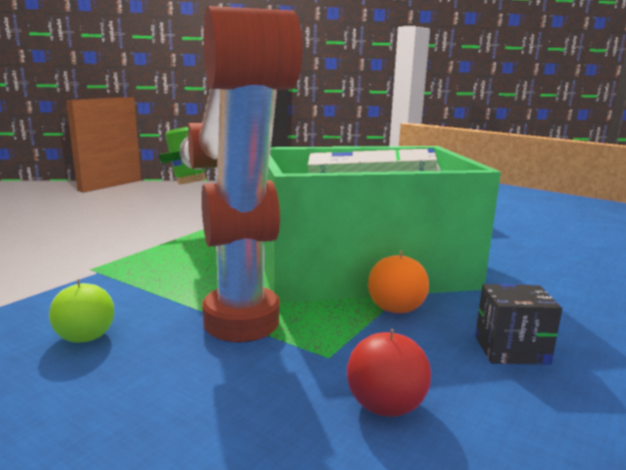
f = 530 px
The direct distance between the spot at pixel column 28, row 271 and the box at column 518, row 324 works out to 222.9 centimeters.
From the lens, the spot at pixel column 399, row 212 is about 68.7 centimeters away.
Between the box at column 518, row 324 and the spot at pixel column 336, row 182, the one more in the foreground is the box at column 518, row 324.
